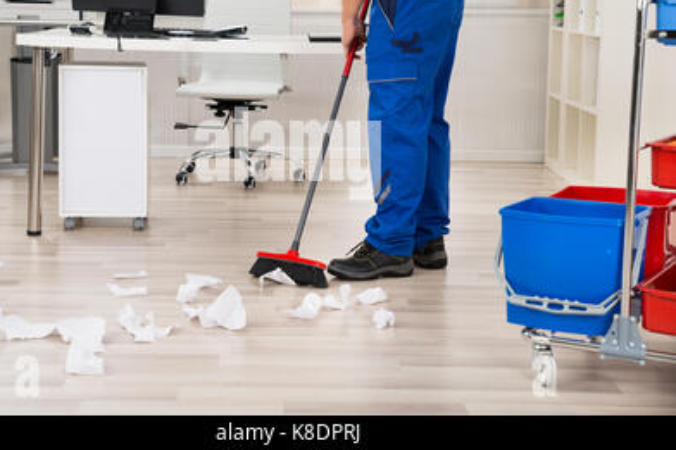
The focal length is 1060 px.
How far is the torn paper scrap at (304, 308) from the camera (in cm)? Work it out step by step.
Edges: (295, 317), (320, 295)
True span ≈ 8.8 cm
Span in the image = √((320 − 295)² + (317 − 295)²) = 33 px
Depth = focal length × true span / span in the image = 1060 × 8.8 / 33 = 282.7 cm
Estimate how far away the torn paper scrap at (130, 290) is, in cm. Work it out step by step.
Edges: (108, 288), (147, 292)
True span ≈ 11.2 cm
Span in the image = √((147 − 108)² + (292 − 288)²) = 39 px
Depth = focal length × true span / span in the image = 1060 × 11.2 / 39 = 304.4 cm
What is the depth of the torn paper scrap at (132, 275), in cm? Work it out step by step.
Edges: (112, 277), (147, 273)
True span ≈ 10.8 cm
Span in the image = √((147 − 112)² + (277 − 273)²) = 35 px
Depth = focal length × true span / span in the image = 1060 × 10.8 / 35 = 327.1 cm
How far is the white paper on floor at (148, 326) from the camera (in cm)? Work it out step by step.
Edges: (123, 307), (166, 337)
True span ≈ 13.1 cm
Span in the image = √((166 − 123)² + (337 − 307)²) = 52 px
Depth = focal length × true span / span in the image = 1060 × 13.1 / 52 = 267.0 cm
